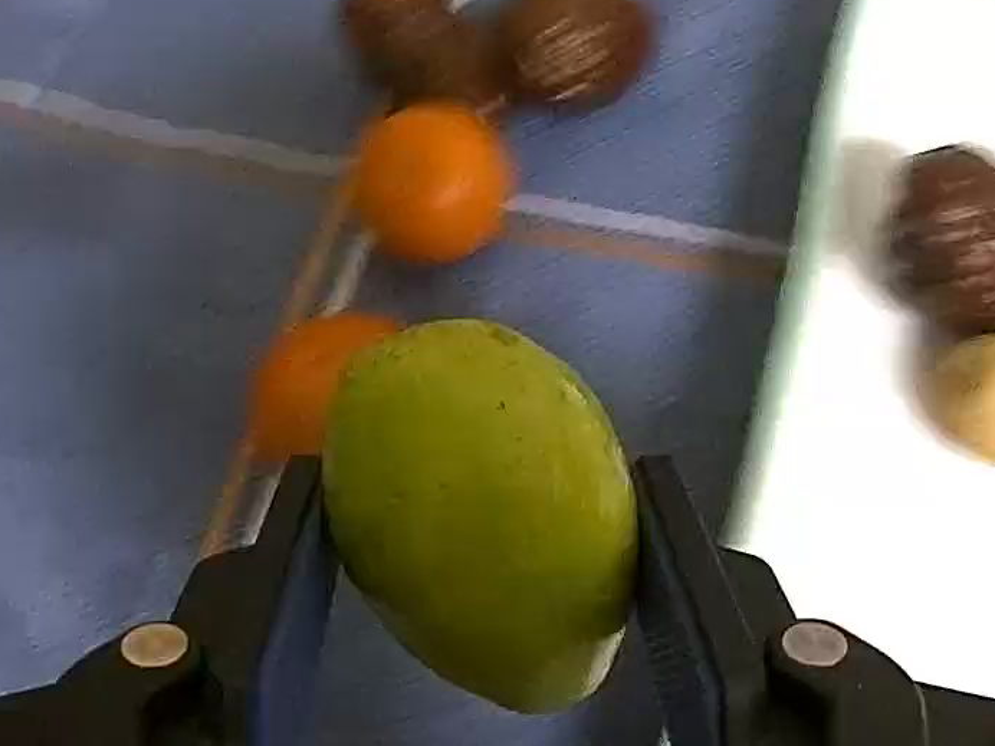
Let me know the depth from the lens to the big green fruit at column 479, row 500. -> About 95 mm
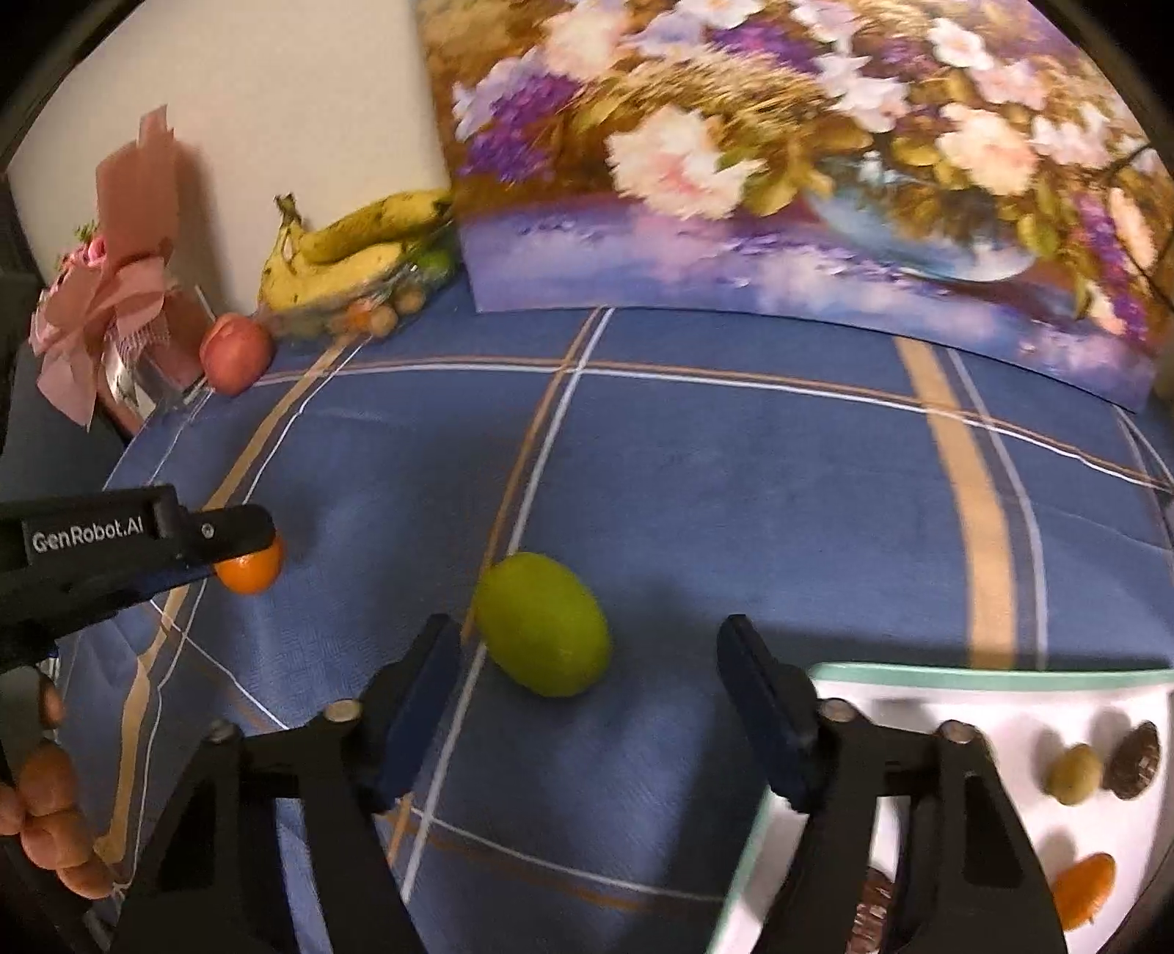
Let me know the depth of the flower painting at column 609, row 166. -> About 206 mm
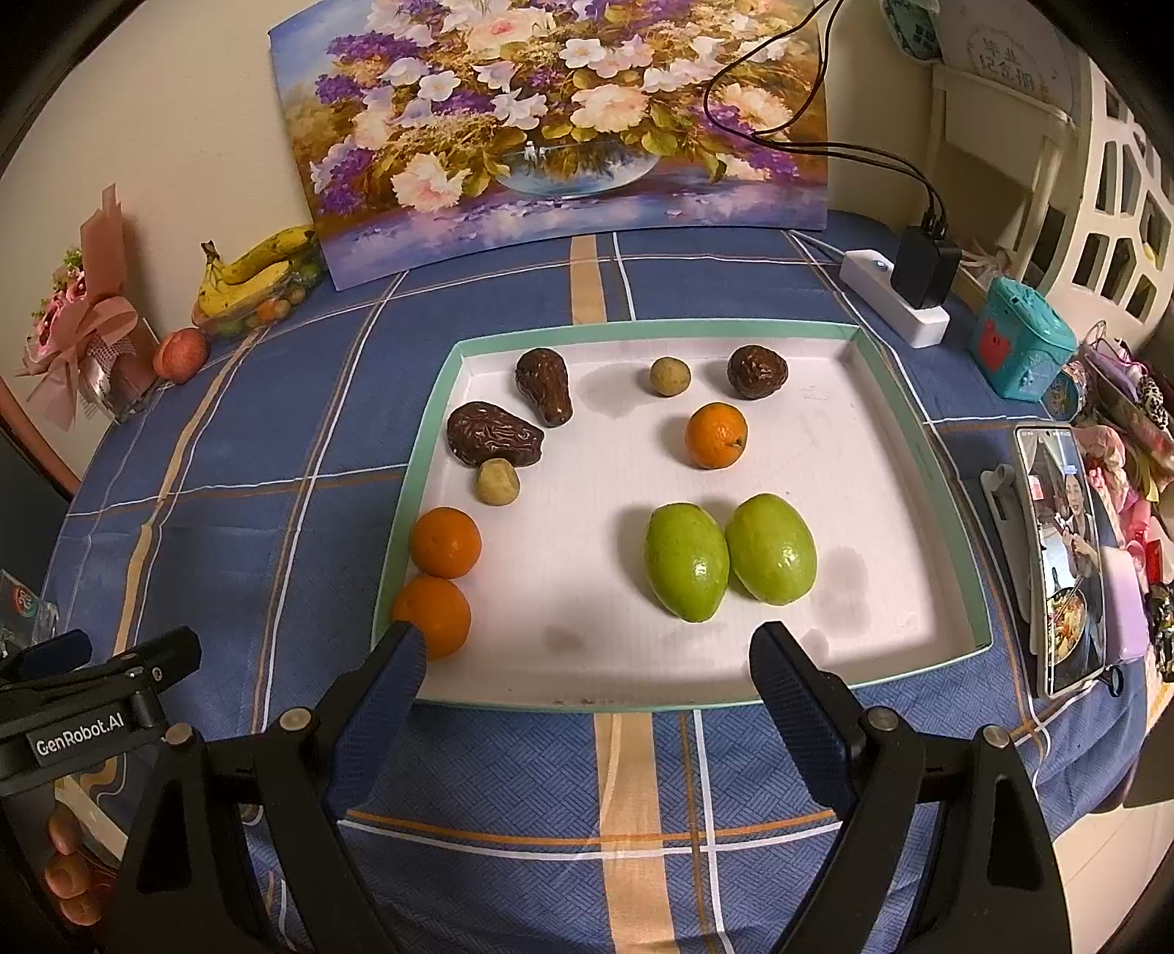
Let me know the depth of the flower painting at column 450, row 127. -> About 318 mm
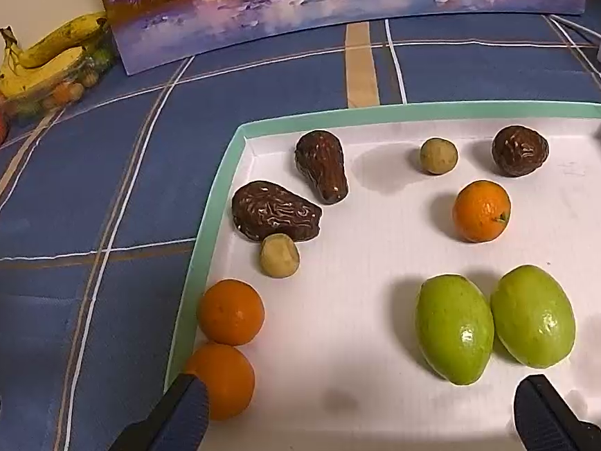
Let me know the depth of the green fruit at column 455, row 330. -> About 182 mm
